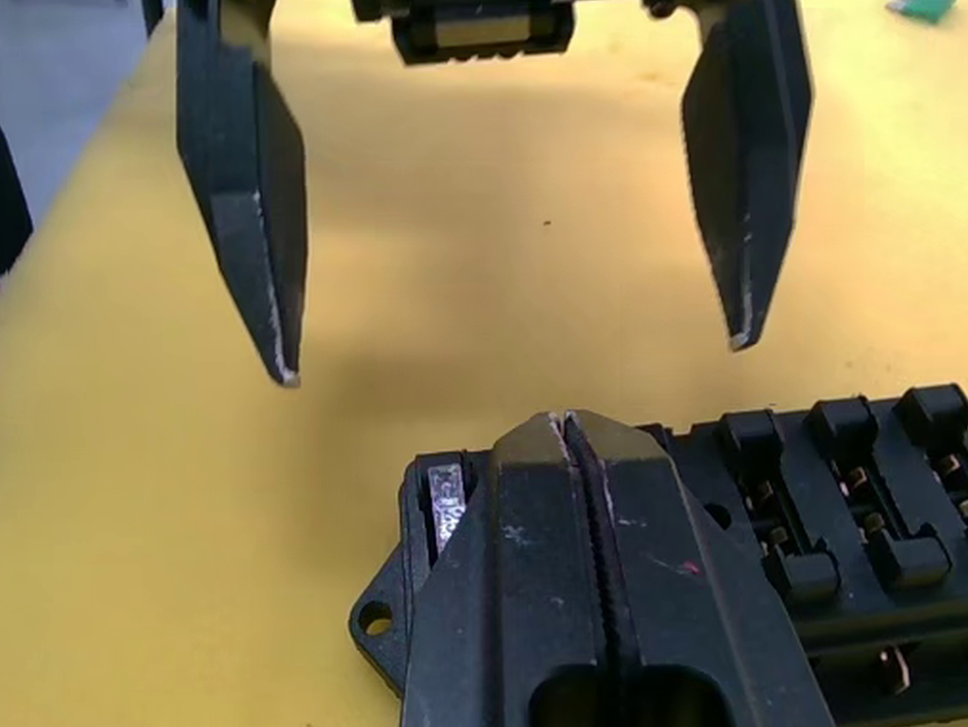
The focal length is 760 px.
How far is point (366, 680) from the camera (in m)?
0.114
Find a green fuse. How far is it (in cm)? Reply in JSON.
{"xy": [915, 2], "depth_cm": 24.4}
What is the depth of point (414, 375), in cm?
15.1
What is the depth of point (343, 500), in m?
0.133
